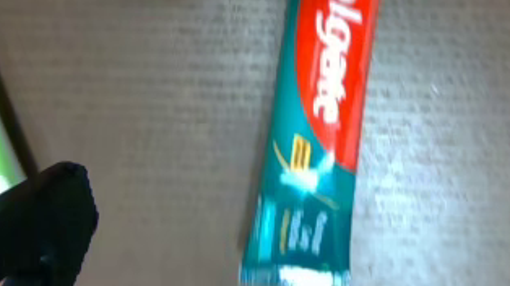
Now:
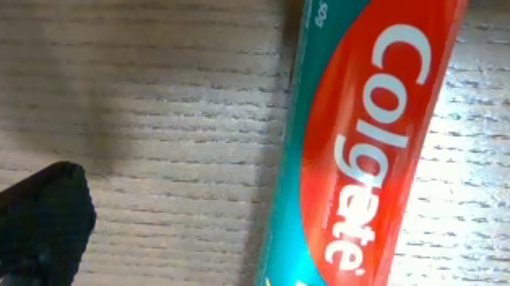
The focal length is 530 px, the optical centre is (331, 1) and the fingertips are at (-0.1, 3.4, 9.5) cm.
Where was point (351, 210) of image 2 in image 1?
[329, 71]
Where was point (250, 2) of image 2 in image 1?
out of view
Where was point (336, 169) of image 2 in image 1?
[318, 38]
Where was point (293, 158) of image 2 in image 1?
[290, 35]
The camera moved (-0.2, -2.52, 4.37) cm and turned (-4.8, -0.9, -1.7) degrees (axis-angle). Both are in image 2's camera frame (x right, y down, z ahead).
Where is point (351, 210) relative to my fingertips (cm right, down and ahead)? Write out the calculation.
Match in image 1: (329, 71)
Lens distortion: small
Without the rotation = (329, 71) rotated by (4.8, 0.9, 1.7) degrees = (336, 26)
Parallax in y = 26 − 210 = -184 px
Pixels from centre = 26 − 1 = 25 px
Depth = (focal length × move down − pixels from centre × move ahead) / parallax = (530 × (-2.52) − 25 × 4.37) / (-184) = (-1335.6 − 109.25) / (-184) = -1444.85 / (-184) = 7.9 cm
Right of the camera = (x − centre x) × depth / focal length = (351 − 331) × 7.9 / 530 = 0.3 cm
Down from the camera = (y − centre y) × depth / focal length = (210 − 1) × 7.9 / 530 = 3.1 cm
Offset = (right, down, depth) − fingertips = (0.3, 3.1, 7.9) − (-0.1, 3.4, 9.5) = (0.4, -0.3, -1.6) cm
Between the fingers? yes
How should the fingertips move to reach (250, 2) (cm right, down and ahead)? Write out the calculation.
Match in image 1: out of view, so can't triangulate
Depth by eye ≈ 8.6 cm
Right of the camera = (x − centre x) × depth / focal length = (250 − 331) × 8.6 / 530 = -1.3 cm
Down from the camera = (y − centre y) × depth / focal length = (2 − 1) × 8.6 / 530 = 0.0 cm
Offset = (right, down, depth) − fingertips = (-1.3, 0.0, 8.6) − (-0.1, 3.4, 9.5) = (-1.2, -3.4, -0.9) cm
Between the fingers? no
